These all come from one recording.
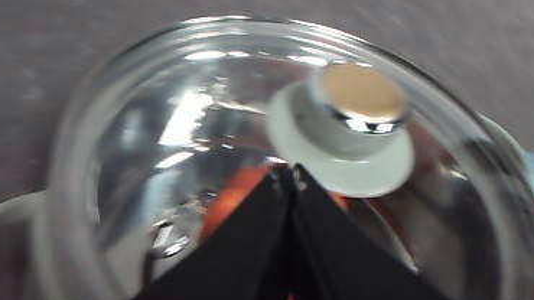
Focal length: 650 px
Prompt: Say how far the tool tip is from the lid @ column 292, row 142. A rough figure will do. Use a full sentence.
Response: The lid @ column 292, row 142 lies roughly 0.15 m from the fingertips.

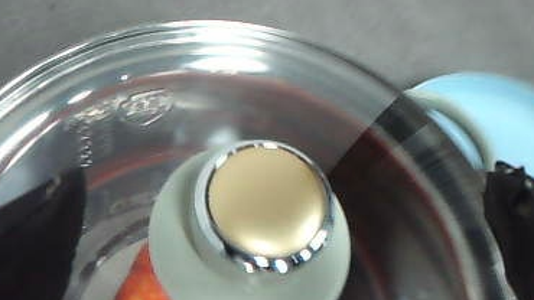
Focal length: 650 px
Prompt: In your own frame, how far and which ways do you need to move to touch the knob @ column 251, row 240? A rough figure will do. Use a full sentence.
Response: I can touch the knob @ column 251, row 240 with my fingertips by moving 0.01 m to the left, 0.05 m down and 0.05 m forward.

